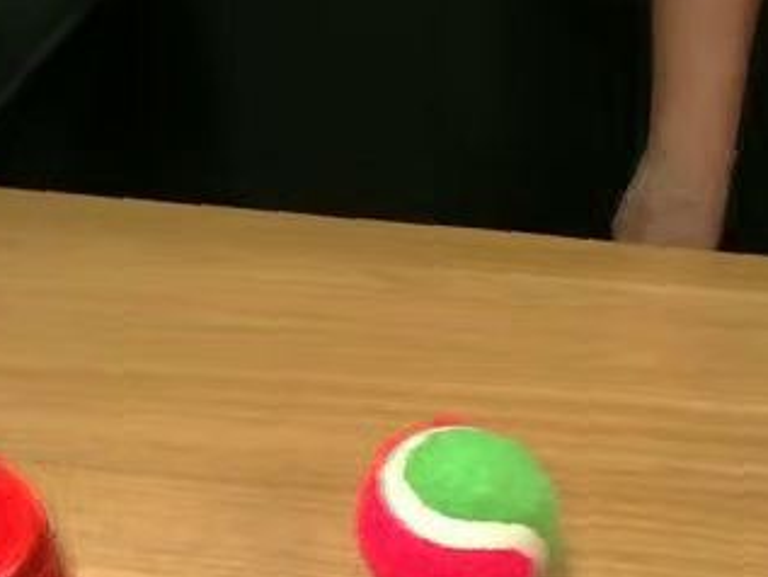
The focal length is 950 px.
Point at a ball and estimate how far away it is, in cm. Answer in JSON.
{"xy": [459, 505], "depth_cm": 28.1}
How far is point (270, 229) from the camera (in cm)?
59.2
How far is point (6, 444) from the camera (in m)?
0.385
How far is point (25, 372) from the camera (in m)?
0.434
